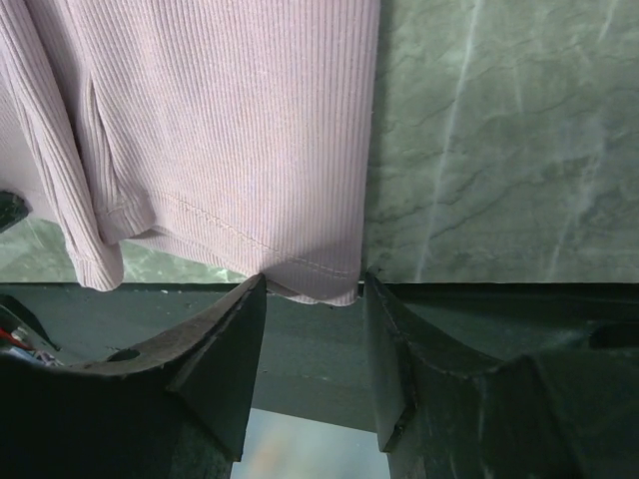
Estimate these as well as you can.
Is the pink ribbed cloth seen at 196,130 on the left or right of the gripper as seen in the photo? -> left
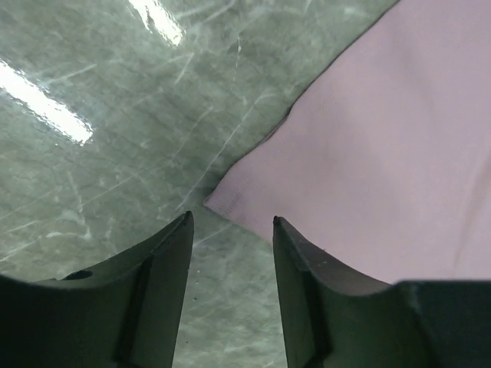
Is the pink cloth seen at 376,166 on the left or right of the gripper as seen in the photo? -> right
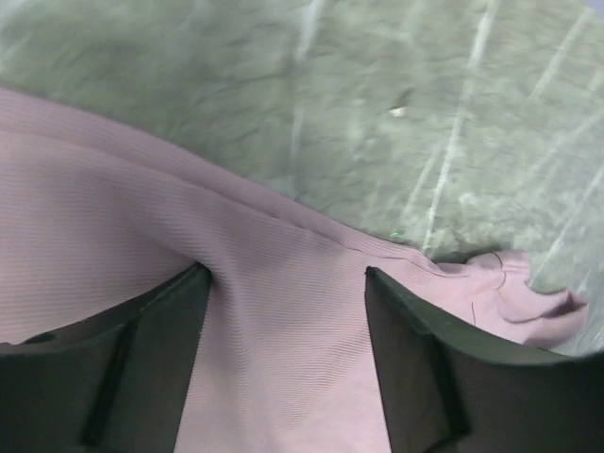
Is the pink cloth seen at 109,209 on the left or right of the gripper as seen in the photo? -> left
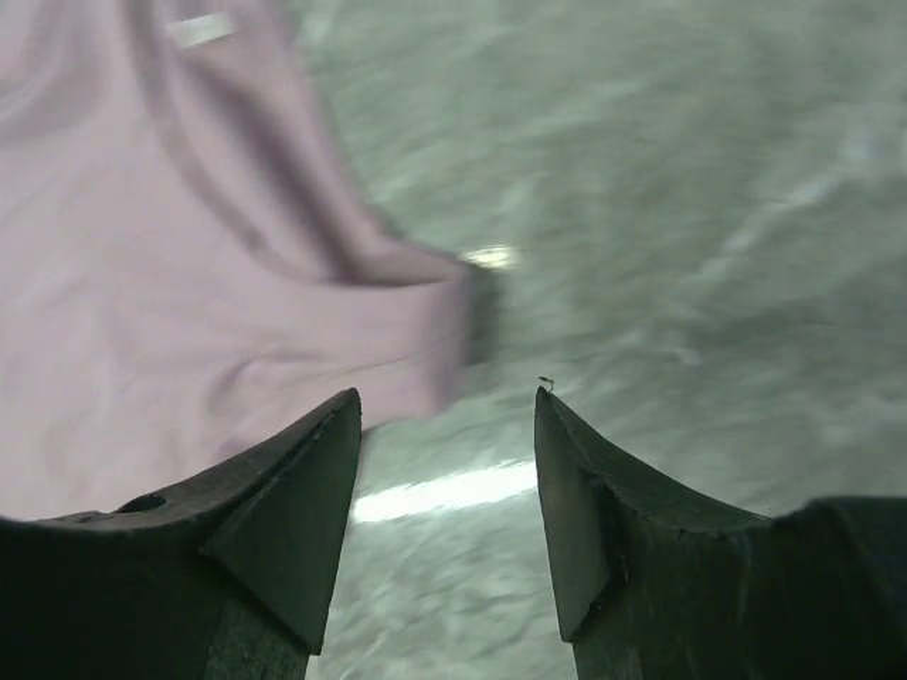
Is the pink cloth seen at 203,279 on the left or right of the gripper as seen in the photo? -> left
